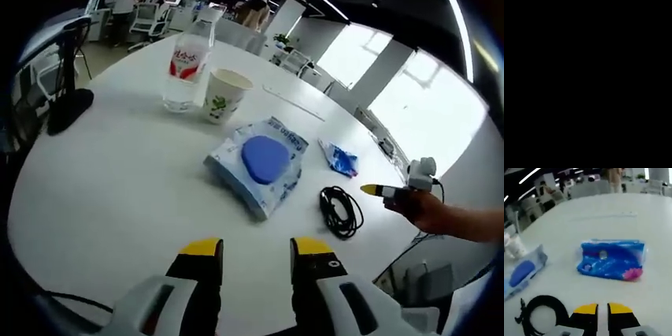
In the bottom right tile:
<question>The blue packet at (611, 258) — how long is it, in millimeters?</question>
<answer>123 millimeters</answer>
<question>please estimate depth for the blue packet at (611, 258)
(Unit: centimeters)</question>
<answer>19.6 centimeters</answer>
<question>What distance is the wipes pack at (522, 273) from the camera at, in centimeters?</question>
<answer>21.1 centimeters</answer>
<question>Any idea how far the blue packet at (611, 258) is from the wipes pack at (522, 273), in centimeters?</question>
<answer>24.7 centimeters</answer>
